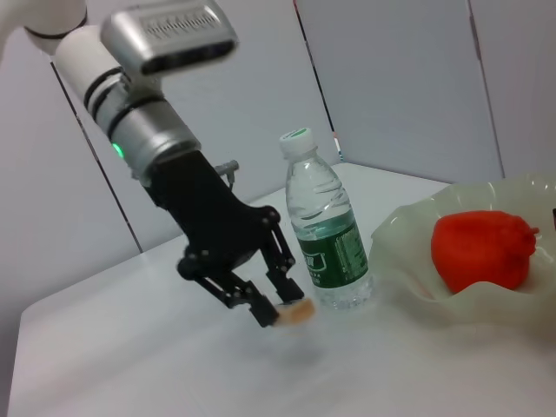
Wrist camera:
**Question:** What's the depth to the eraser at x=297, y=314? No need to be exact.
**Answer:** 40 cm

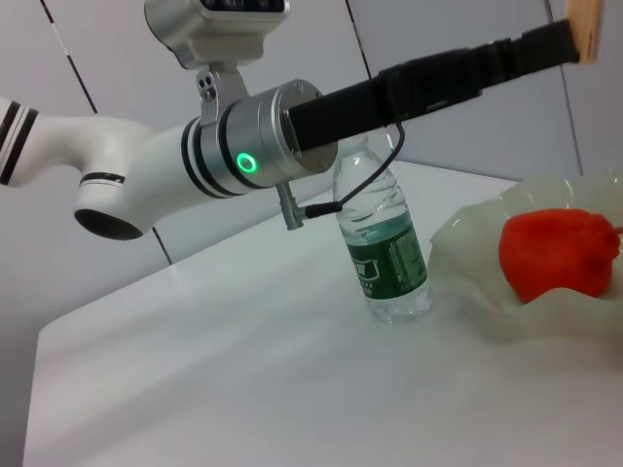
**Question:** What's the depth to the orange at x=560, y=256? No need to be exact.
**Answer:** 43 cm

